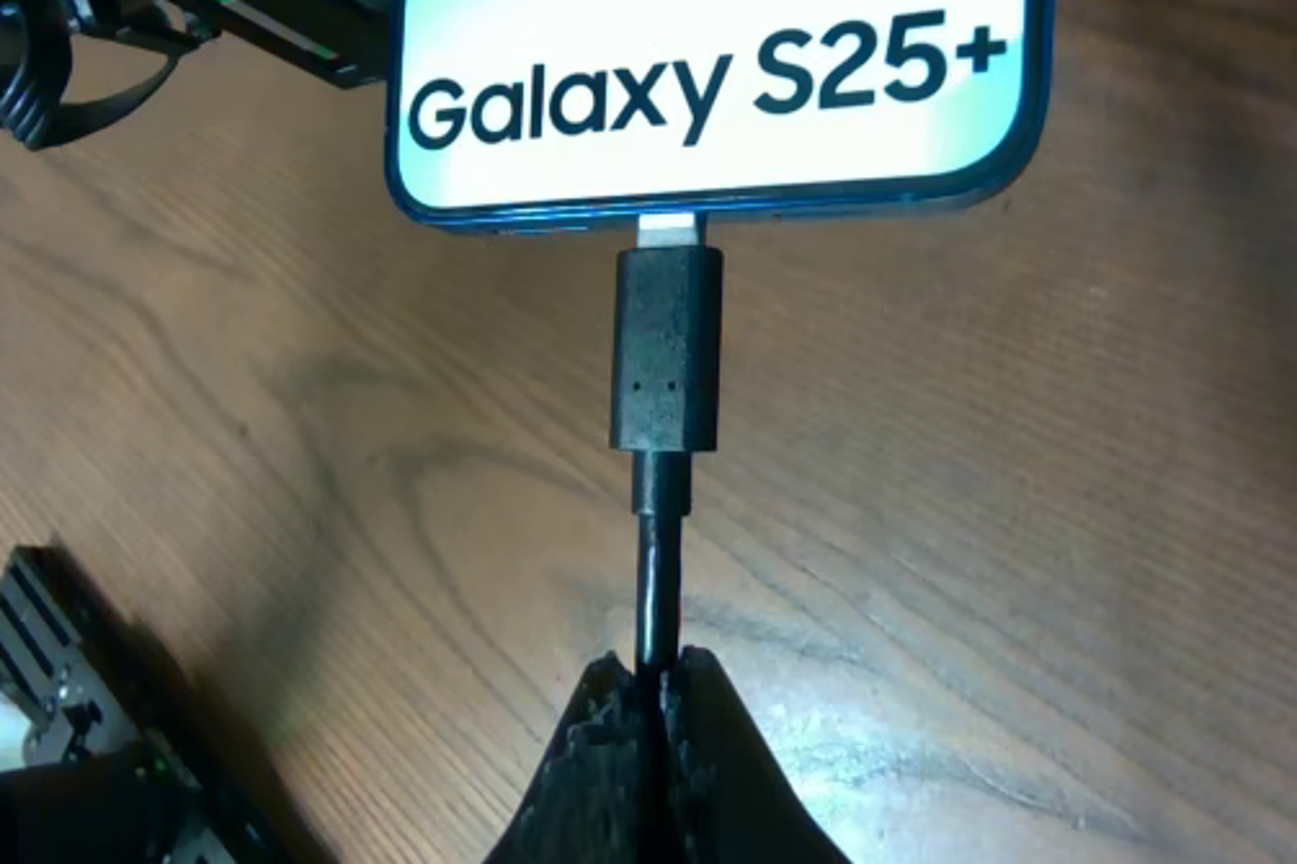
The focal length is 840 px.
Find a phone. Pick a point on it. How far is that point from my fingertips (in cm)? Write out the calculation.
Where the fingertips would meet: at (626, 730), depth ≈ 9.5 cm
Phone: at (622, 88), depth ≈ 9.2 cm
Ahead = object depth − fingertip depth = 9.2 − 9.5 = -0.3 cm
Right of the fingertips ≈ 0.0 cm
Down from the fingertips ≈ -7.1 cm
Straight-line distance = √(ahead² + right² + down²) = √((-0.3)² + 0.0² + (-7.1)²) = 7.1 cm
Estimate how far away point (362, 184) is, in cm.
40.7
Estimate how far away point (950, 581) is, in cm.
24.2
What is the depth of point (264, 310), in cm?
42.9
